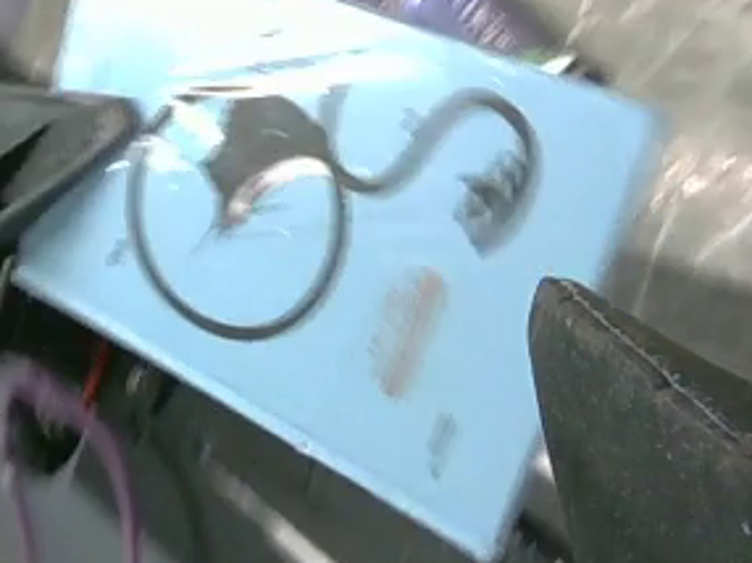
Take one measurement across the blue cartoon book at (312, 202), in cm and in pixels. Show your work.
Real span ≈ 14.5 cm
Opposite edges: (236, 408), (382, 16)
Span in pixels = √((382 - 236)² + (408 - 16)²) = 418 px
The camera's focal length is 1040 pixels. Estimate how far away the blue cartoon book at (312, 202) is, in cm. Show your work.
Distance = focal length × real span / span in pixels = 1040 × 14.5 / 418 = 36.1 cm
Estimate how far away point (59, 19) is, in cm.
81.4
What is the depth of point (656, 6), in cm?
45.6
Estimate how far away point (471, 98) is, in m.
0.325
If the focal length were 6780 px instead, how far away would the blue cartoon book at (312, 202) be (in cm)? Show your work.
Distance = focal length × real span / span in pixels = 6780 × 14.5 / 418 = 235.2 cm
